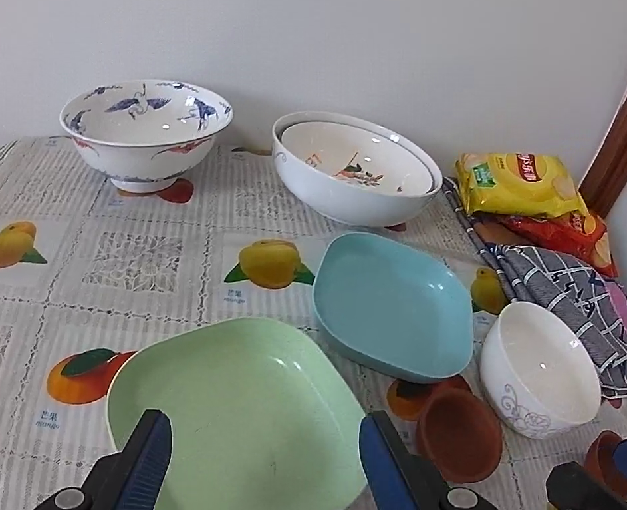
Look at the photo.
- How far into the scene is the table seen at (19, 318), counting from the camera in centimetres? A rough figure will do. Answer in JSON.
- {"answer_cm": 25}
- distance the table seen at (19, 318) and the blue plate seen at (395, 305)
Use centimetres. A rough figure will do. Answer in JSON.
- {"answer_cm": 32}
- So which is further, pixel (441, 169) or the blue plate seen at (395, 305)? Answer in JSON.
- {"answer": "pixel (441, 169)"}
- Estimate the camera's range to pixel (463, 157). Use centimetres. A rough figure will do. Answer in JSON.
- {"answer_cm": 56}
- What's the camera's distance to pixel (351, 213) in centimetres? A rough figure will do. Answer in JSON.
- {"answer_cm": 40}
